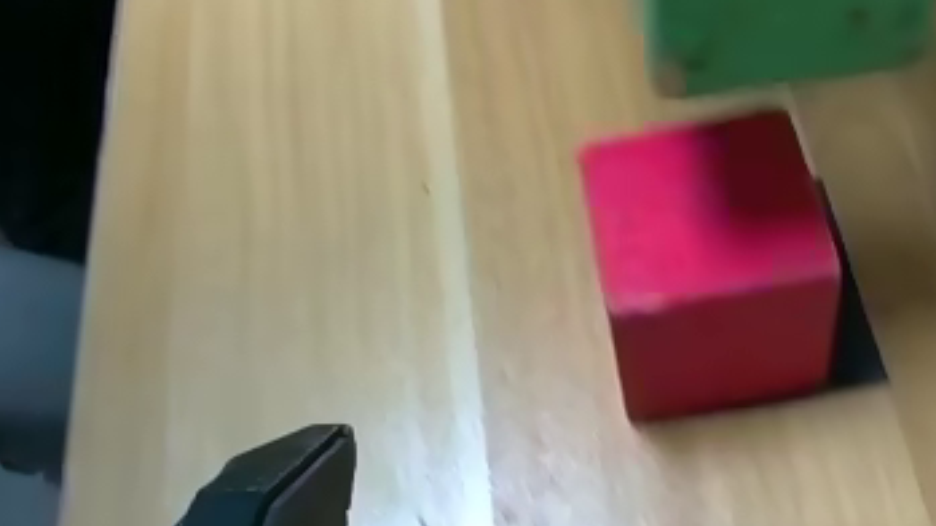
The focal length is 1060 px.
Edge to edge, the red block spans 39 mm.
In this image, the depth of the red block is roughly 176 mm.
